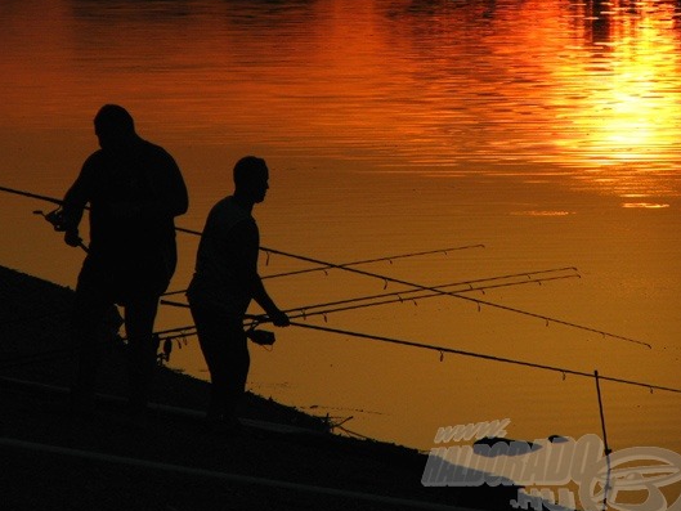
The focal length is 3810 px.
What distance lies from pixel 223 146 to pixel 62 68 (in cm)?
2010

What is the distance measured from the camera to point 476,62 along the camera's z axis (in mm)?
68882

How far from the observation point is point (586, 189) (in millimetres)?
39667

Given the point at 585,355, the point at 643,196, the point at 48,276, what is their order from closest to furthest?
the point at 585,355
the point at 48,276
the point at 643,196

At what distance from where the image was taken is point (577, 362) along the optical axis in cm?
2573

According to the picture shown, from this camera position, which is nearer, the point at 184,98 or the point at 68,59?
the point at 184,98

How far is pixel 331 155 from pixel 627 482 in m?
24.7

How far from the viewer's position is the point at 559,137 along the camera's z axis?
4817 cm

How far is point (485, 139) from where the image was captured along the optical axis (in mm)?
47569

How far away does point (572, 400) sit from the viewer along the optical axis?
2390cm

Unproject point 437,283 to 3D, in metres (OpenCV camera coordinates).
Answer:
(0.76, 0.22, 29.83)

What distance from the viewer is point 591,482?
1921 centimetres

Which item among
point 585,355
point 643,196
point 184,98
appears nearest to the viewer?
point 585,355

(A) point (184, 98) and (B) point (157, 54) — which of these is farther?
(B) point (157, 54)

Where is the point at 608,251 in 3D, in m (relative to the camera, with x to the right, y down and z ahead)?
(2.33, -0.03, 33.20)

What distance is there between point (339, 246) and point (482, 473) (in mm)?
15626

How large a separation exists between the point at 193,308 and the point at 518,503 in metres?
1.66

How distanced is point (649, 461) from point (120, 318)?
7.84 metres

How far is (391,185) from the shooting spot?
131ft

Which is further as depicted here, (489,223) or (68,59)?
(68,59)

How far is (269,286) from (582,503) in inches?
445

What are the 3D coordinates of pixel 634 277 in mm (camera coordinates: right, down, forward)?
(2415, 180, 31323)

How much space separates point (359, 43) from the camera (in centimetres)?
7762
